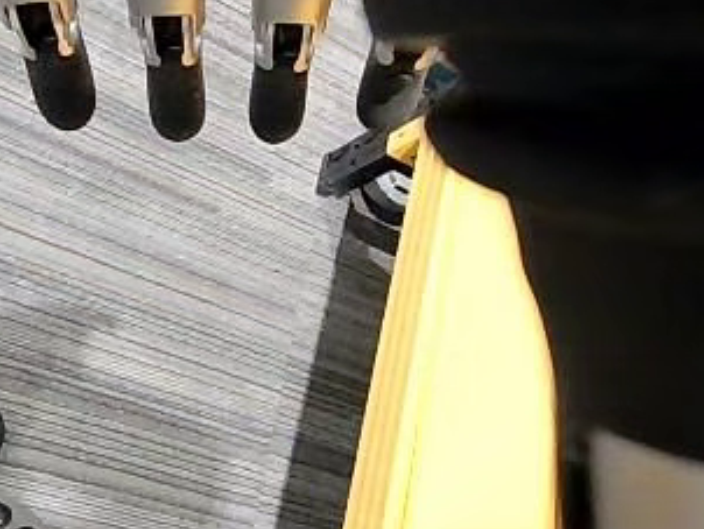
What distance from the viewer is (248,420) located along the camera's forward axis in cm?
66.7

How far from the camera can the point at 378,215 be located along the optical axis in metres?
0.767

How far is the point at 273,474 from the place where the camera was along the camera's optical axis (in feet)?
2.213

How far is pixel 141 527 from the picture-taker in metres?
0.590

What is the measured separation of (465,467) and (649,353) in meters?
0.515

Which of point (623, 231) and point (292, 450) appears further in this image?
point (292, 450)

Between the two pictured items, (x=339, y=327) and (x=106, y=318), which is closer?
(x=106, y=318)

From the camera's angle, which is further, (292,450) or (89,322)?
(292,450)

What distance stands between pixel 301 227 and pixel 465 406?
0.271 meters

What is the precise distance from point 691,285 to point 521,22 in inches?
0.87

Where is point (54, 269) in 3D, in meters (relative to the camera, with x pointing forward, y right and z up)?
(0.580, -0.259, -0.005)

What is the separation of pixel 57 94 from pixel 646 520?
153 millimetres

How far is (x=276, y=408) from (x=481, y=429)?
0.689ft

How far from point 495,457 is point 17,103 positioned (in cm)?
49.5

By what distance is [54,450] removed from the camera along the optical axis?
0.556 metres

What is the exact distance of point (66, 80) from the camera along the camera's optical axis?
0.526 feet

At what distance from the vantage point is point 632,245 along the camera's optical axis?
0.056 meters

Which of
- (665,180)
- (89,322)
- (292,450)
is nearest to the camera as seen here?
(665,180)

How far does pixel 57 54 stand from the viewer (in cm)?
15.0

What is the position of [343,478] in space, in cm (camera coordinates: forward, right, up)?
(71.9, -1.1, -21.3)

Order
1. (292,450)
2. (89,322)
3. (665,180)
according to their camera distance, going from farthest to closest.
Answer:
(292,450)
(89,322)
(665,180)

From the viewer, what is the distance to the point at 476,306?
586 mm

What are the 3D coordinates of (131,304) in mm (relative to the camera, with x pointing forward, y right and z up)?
(618, -200, -37)
